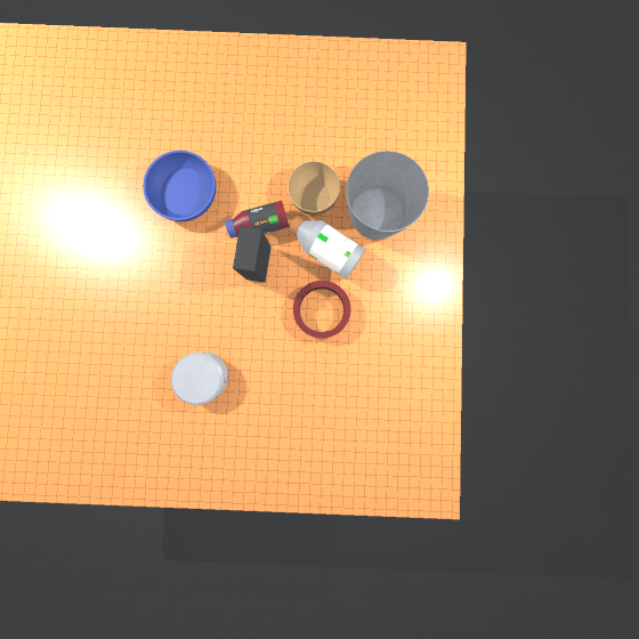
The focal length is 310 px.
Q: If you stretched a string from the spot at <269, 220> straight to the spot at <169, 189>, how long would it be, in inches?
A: 7.9 in
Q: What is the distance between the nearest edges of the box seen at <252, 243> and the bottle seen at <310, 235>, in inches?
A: 1.5 in
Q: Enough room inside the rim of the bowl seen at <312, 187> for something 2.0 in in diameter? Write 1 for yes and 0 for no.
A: 1
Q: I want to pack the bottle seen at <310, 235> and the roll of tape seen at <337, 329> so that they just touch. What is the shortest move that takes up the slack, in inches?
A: 0.6 in
